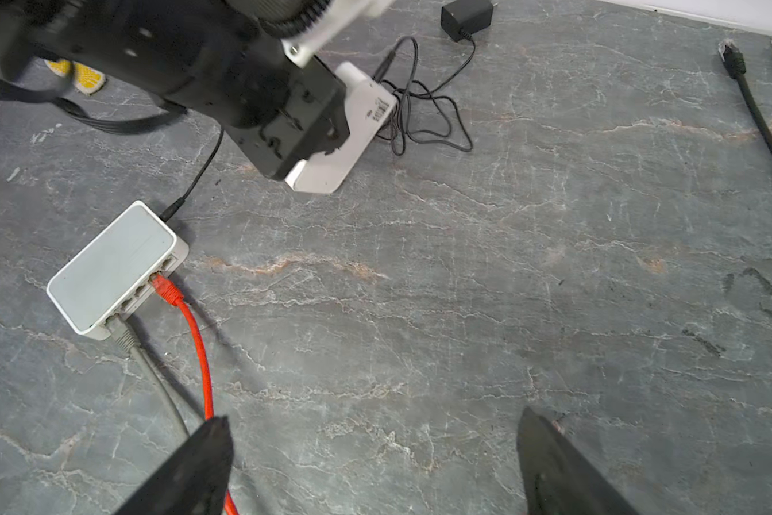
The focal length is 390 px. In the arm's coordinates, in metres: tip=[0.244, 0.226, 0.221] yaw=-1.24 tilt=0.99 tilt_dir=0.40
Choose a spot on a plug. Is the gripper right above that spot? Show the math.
Plug: at (466, 16)
Going straight down, the gripper lands at: (403, 449)
Error right in the picture: about 0.091 m
Error up in the picture: about 0.401 m
Picture right, in the arm's axes = (cos(yaw), sin(yaw)) = (cos(-1.24), sin(-1.24)) = (0.325, -0.946)
Picture up, in the arm's axes = (-sin(yaw), cos(yaw)) = (0.946, 0.325)
Move = error right * picture right + error up * picture up = 0.091 * (0.325, -0.946) + 0.401 * (0.946, 0.325) = (0.409, 0.044) m
New position = tip + move = (0.244, 0.226) + (0.409, 0.044) = (0.653, 0.270) m
Distance to move = sqrt(0.409^2 + 0.044^2) = 0.411 m
Lined up (within 0.02 m)? 0.411 >= 0.02, so no
